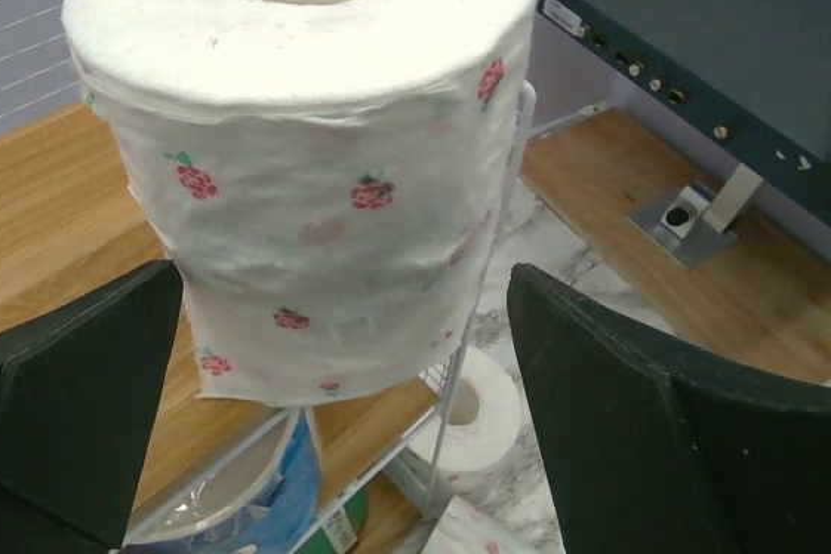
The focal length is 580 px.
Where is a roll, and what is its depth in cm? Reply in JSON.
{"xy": [299, 51], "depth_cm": 10.6}
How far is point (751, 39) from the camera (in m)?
0.492
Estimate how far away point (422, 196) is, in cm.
12.2
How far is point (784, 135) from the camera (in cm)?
41.6
